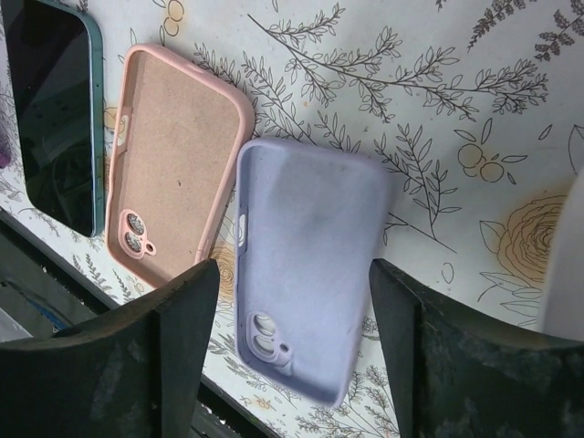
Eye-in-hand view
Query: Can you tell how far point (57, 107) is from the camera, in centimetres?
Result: Approximately 22.0 cm.
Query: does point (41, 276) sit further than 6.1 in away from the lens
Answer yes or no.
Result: Yes.
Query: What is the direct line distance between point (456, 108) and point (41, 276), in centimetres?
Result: Approximately 37.4 cm.
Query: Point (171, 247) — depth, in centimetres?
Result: Approximately 23.4 cm.
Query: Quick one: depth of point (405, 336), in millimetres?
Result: Approximately 103 mm.
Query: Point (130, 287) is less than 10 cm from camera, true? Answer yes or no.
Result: No.
